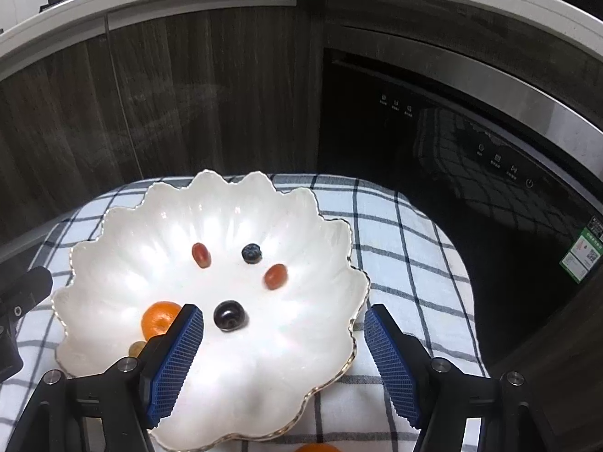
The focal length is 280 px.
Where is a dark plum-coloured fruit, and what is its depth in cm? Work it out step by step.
Pixel: (229, 317)
Edges: (223, 301), (235, 329)
Size in pixels = √((235 - 223)² + (329 - 301)²) = 30 px
Real size ≈ 2.7 cm
Distance from the camera = focal length · real size / size in pixels = 280 · 2.7 / 30 = 25.2 cm
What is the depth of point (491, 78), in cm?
23.7
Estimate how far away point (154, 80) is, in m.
0.405
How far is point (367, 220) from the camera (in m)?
0.351
